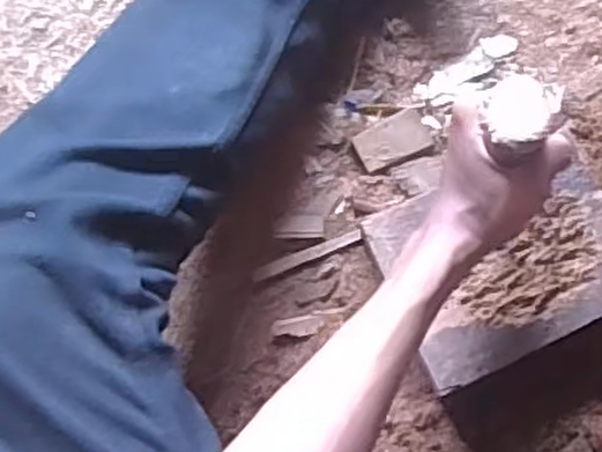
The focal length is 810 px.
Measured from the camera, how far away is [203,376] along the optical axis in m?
0.637

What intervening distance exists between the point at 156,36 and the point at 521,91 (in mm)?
261

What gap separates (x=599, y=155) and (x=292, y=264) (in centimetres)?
26.5

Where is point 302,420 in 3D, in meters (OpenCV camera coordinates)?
(0.002, 0.092, 0.404)

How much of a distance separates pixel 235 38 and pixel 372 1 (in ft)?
0.518

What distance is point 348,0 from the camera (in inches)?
25.33

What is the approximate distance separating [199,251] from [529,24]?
33.8 cm

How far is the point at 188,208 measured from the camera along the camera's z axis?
1.697ft

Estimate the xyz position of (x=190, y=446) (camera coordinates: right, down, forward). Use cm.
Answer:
(-5.7, 11.6, 45.8)

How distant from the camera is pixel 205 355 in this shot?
0.640 meters

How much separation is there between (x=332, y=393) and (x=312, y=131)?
0.986 ft

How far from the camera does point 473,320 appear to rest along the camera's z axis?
0.593 metres

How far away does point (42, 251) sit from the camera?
450 mm

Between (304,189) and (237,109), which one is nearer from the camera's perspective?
(237,109)

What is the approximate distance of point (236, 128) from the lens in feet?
1.794

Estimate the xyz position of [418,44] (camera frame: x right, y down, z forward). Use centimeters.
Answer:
(10.2, -15.7, 68.2)

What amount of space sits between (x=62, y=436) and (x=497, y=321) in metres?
0.308

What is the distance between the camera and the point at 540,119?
41.9cm

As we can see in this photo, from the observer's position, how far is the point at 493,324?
59.4 centimetres
